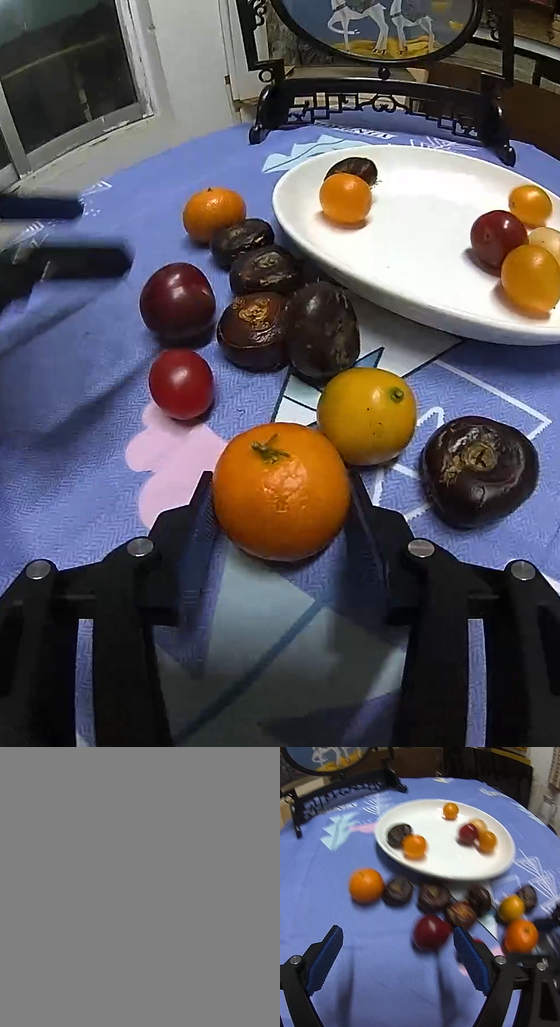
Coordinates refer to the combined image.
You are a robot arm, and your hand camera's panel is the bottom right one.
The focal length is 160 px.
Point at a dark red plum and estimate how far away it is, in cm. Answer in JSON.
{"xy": [432, 933], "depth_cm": 14.5}
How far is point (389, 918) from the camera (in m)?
0.195
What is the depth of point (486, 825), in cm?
29.0
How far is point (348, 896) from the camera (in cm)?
22.0
